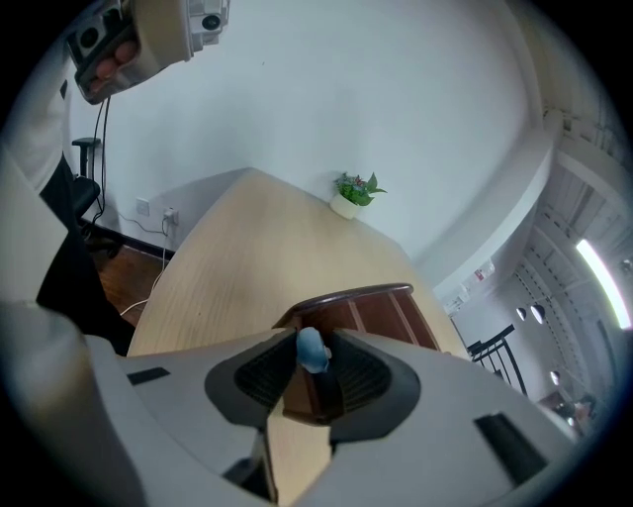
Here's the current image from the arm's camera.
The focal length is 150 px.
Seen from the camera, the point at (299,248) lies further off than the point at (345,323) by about 7.2 inches.
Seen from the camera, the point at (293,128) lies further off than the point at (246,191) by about 3.9 inches.
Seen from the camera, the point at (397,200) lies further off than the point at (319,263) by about 17.0 inches.
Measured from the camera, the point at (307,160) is 22.2 inches away.
